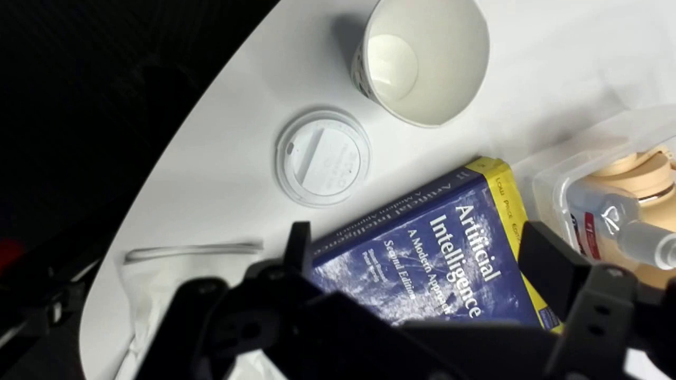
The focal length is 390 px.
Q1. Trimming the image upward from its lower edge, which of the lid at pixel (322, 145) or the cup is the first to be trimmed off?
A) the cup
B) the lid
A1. B

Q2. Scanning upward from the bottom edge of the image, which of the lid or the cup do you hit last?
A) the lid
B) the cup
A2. B

